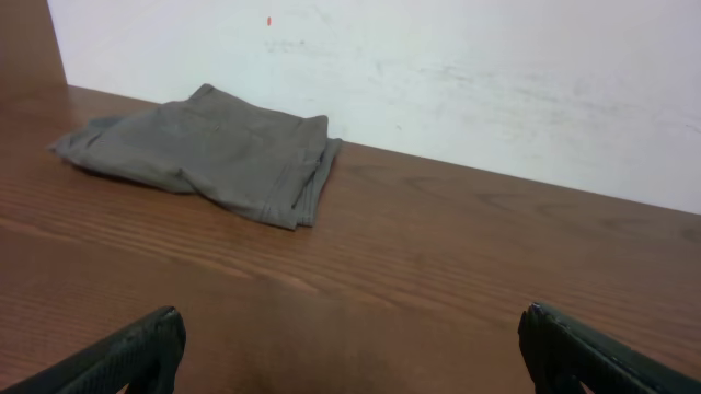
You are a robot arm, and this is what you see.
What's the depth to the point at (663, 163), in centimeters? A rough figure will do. ~56 centimeters
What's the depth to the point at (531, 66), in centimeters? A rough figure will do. ~51 centimeters
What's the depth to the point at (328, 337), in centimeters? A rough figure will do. ~28 centimeters
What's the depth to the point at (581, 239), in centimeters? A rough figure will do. ~47 centimeters
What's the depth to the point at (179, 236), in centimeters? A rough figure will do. ~35 centimeters
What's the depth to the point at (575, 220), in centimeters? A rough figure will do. ~52 centimeters
